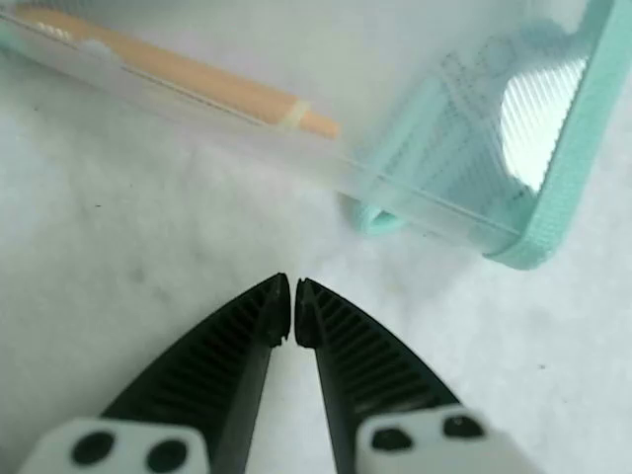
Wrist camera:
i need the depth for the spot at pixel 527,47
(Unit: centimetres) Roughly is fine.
20 cm.
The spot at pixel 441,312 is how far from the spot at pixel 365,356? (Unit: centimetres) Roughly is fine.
9 cm.
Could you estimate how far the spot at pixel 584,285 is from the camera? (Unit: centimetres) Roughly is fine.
19 cm.
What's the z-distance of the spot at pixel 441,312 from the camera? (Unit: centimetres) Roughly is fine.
18 cm.
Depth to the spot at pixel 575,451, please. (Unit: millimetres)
179 mm.
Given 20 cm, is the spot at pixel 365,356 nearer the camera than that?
Yes.
